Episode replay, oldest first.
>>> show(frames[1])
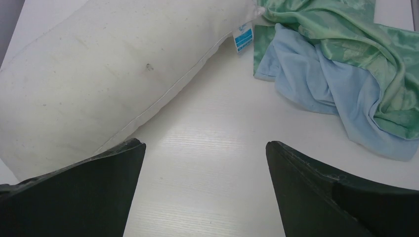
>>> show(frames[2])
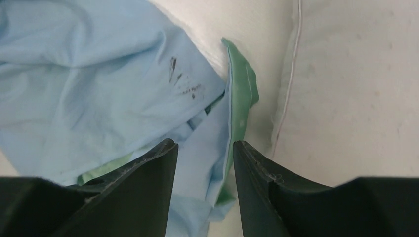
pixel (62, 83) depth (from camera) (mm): 255
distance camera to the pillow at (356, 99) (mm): 145
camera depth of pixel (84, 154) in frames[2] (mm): 278
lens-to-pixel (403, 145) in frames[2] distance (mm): 134
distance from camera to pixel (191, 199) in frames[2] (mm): 291
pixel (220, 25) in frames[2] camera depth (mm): 261
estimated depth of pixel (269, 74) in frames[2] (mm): 273
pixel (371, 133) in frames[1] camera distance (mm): 409
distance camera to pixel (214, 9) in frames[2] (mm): 257
